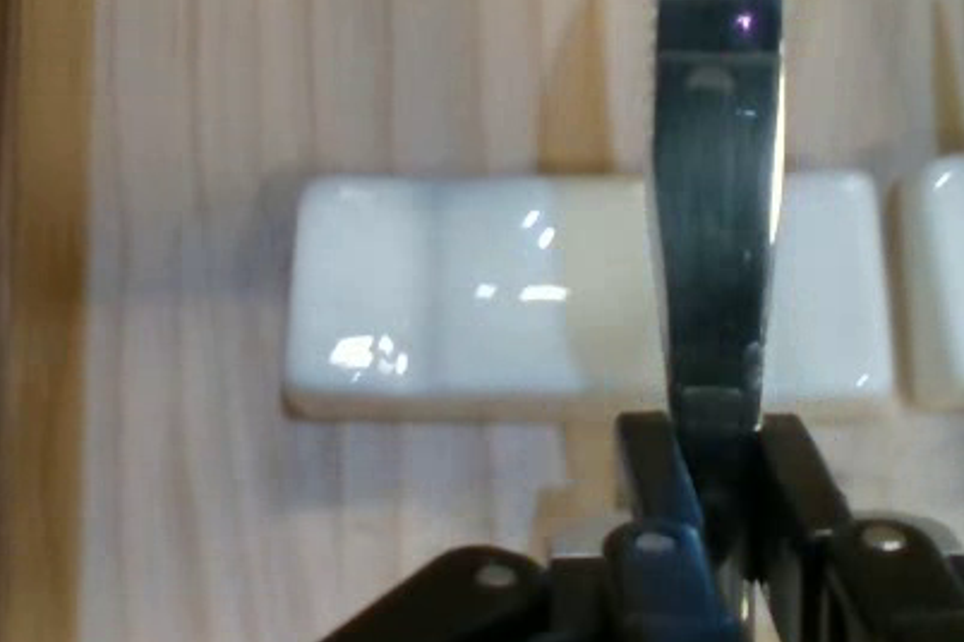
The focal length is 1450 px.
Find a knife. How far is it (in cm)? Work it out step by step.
Location: (715, 178)
Edges: (655, 67), (780, 67)
Apparent size = 780 - 655 = 125 px
Physical size ≈ 1.3 cm
Distance = focal length × physical size / apparent size = 1450 × 1.3 / 125 = 15.1 cm
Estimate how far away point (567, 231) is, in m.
0.276
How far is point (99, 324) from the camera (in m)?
0.301
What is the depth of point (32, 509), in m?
0.292
